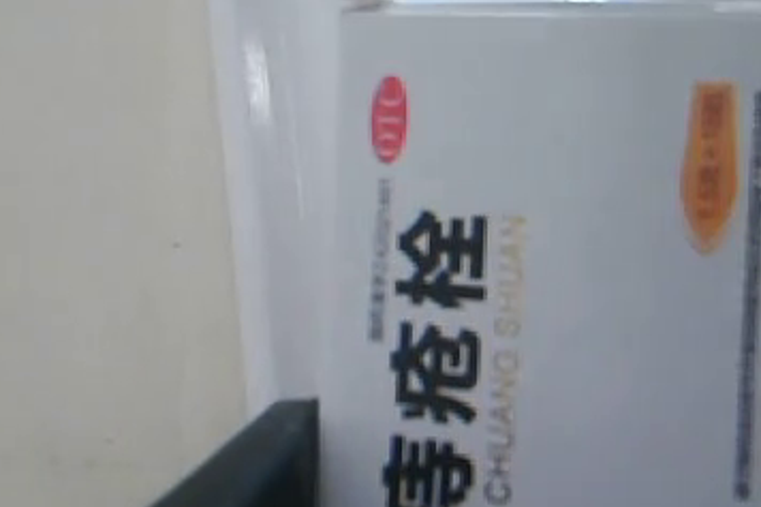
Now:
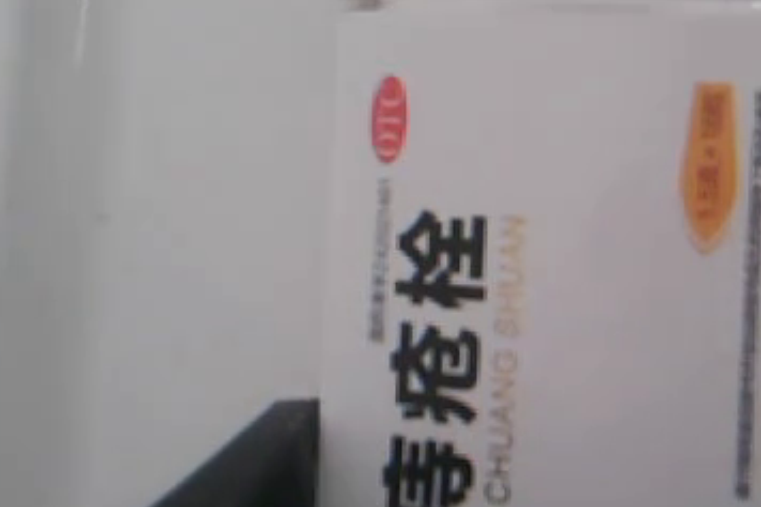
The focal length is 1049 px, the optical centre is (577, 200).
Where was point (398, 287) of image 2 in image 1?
moved
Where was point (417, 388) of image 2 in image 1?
moved
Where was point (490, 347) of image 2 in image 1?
moved
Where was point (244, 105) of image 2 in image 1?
hidden
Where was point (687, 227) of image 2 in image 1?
moved
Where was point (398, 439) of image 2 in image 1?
moved
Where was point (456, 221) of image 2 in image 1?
moved
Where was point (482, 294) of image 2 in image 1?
moved
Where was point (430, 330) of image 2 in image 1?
moved
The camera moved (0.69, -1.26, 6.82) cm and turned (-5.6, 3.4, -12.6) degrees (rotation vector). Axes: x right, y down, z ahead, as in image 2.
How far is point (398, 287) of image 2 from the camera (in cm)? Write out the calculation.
Same point in image 1: it moved, so can't triangulate
Depth ≈ 11.1 cm
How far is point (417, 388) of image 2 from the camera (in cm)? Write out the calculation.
Same point in image 1: it moved, so can't triangulate
Depth ≈ 11.0 cm
